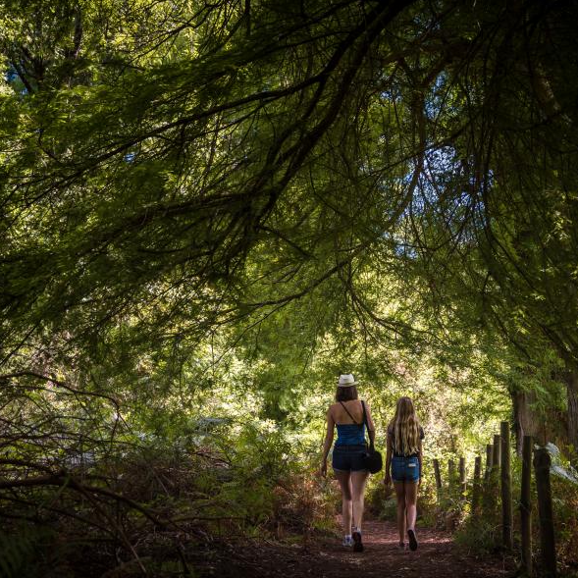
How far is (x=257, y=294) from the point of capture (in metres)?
6.69

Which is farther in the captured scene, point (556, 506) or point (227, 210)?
point (556, 506)

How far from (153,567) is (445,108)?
4734mm

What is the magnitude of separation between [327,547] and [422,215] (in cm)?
426

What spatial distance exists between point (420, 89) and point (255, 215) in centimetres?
191

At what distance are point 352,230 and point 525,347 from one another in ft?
7.27

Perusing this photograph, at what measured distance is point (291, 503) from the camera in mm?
9254

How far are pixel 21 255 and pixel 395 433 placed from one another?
507 centimetres

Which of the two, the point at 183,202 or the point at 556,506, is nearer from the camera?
the point at 183,202

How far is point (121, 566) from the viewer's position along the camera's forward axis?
8.79ft

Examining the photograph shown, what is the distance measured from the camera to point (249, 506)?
20.3 feet

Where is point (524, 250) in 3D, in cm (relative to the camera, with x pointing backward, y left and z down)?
(-589, -206, -33)

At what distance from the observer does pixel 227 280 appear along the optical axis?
181 inches

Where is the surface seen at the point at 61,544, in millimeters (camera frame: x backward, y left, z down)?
(-2896, 976, 1094)

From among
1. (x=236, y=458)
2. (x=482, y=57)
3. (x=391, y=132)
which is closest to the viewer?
(x=482, y=57)

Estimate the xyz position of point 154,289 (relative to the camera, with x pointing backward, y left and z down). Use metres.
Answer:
(-4.89, 0.97, 0.00)

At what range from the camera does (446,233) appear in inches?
258

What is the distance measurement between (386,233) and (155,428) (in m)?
2.79

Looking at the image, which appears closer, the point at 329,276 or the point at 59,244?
the point at 59,244

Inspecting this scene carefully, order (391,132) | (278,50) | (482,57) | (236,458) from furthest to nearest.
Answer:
(236,458), (391,132), (482,57), (278,50)

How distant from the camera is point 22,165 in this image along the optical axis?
429cm

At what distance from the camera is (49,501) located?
9.99ft

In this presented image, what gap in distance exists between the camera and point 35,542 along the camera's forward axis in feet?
9.47
